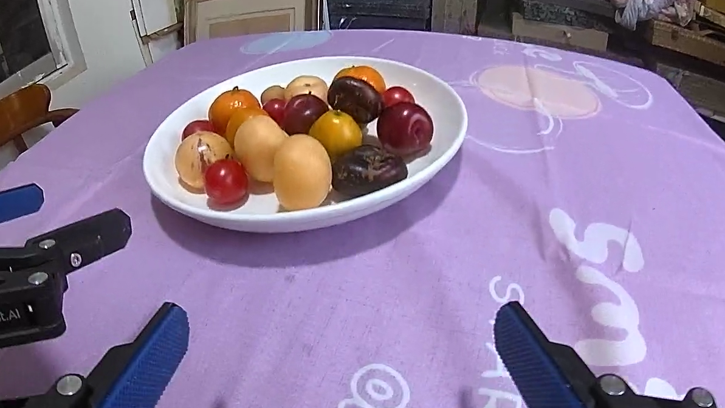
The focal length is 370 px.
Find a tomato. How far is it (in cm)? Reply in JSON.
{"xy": [226, 182], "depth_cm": 23.5}
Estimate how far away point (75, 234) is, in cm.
11.9
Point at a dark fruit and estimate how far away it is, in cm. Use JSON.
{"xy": [364, 171], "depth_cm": 22.6}
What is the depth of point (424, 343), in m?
0.17
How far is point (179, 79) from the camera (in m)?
0.52
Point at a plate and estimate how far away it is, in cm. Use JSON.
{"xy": [429, 96], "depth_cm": 31.5}
